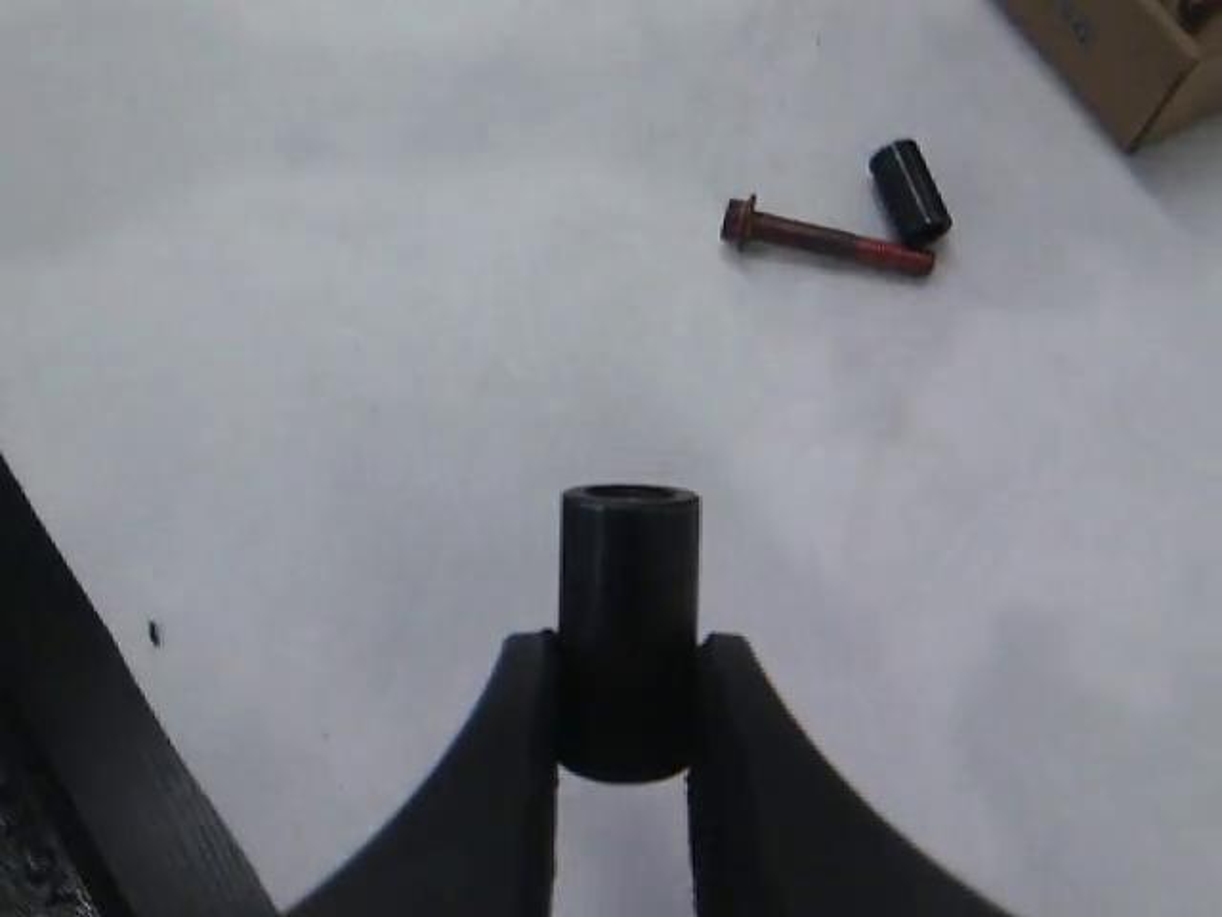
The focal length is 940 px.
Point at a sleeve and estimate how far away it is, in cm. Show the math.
Pixel: (629, 553)
Opposite edges: (556, 633), (697, 634)
Span in the image = √((697 − 556)² + (634 − 633)²) = 141 px
Physical span ≈ 1.7 cm
Depth = focal length × physical span ÷ span in the image = 940 × 1.7 ÷ 141 = 11.3 cm
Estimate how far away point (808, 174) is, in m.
0.355
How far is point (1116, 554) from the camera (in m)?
0.300
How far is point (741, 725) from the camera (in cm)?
9.3
